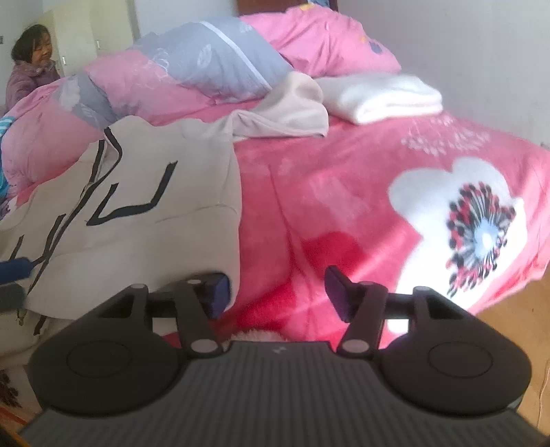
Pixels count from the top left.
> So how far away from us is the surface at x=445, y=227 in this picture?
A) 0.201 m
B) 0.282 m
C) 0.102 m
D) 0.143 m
A
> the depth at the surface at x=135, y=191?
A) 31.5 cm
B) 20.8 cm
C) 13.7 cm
A
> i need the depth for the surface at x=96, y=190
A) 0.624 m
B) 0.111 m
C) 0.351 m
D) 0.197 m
C
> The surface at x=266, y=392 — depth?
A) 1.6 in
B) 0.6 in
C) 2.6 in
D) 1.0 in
A
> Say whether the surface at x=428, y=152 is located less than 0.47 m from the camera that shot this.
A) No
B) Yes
B
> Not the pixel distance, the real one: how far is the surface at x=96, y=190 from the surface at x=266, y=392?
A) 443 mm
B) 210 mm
A
